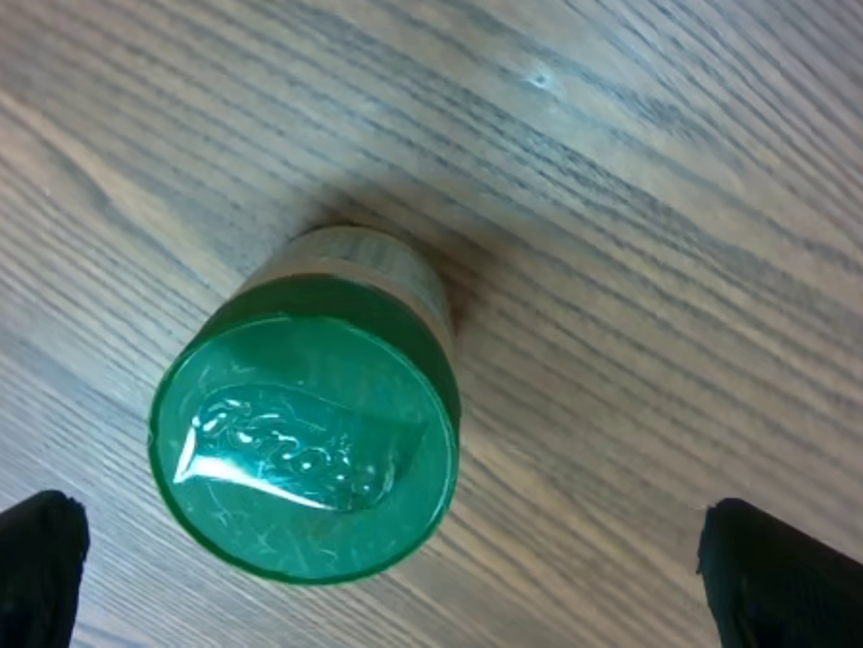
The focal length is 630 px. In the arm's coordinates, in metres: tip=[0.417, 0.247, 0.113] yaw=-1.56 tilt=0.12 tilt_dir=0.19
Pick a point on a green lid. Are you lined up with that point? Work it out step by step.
Green lid: pixel (306, 406)
Spot straight below the gripper: (409, 432)
Offset right in the image ≈ -0.020 m
Offset up in the image ≈ 0.005 m
Image right, in the arm's axes = (cos(yaw), sin(yaw)) = (cos(-1.56), sin(-1.56)) = (0.011, -1.000)
Image up, in the arm's axes = (-sin(yaw), cos(yaw)) = (1.000, 0.011)
Move = offset right × image right + offset up × image up = -0.020 × (0.011, -1.000) + 0.005 × (1.000, 0.011) = (0.005, 0.020) m
Goal = tip + move = (0.417, 0.247) + (0.005, 0.020) = (0.422, 0.267) m
Distance to move = √(0.005² + 0.020²) = 0.021 m
Lined up (within 0.02 m)? 0.021 ≥ 0.02, so no
